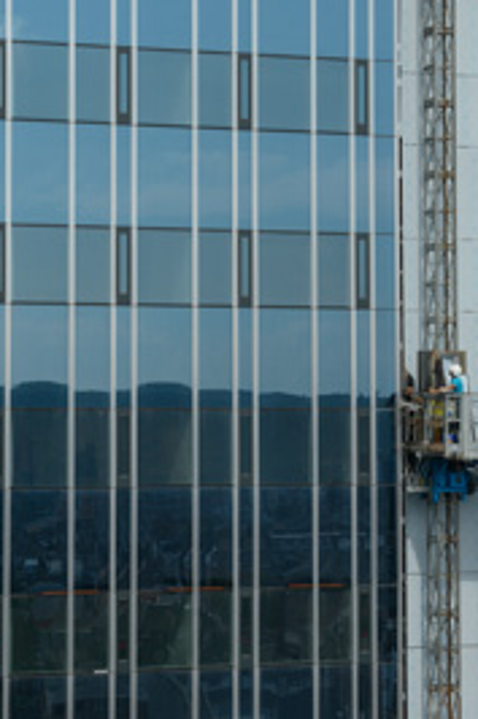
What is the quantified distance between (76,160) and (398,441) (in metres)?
8.78

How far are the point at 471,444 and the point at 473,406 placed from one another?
0.98 meters

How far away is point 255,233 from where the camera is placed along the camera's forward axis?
93.2 ft

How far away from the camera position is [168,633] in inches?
1099

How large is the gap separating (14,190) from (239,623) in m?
9.74

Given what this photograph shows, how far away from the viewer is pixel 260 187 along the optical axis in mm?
28394

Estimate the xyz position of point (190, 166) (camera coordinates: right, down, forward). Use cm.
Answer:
(-98, -391, 2805)

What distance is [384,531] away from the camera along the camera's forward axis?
29245 millimetres

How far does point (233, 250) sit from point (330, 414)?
155 inches

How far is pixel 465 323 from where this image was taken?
30.2 metres

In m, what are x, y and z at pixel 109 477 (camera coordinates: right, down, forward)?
(-2.58, 2.33, 27.63)

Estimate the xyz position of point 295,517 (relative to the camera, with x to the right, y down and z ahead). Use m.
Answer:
(1.14, 3.20, 28.59)

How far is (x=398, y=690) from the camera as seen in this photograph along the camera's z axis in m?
29.2

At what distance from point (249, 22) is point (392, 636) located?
42.4ft

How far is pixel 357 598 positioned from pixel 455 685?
2817 millimetres

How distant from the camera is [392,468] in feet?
96.0

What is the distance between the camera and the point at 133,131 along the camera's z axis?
27802 millimetres

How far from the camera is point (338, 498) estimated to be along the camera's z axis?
28864 millimetres
